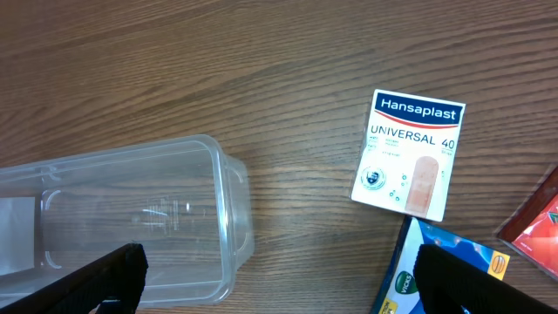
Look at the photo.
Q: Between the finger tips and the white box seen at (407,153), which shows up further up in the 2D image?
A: The white box seen at (407,153)
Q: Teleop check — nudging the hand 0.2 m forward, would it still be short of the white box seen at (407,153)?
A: No
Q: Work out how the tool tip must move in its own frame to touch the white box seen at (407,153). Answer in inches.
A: 4.5 in to the right; 1.2 in down; 6.2 in forward
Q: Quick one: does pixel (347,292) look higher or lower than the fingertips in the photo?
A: Lower
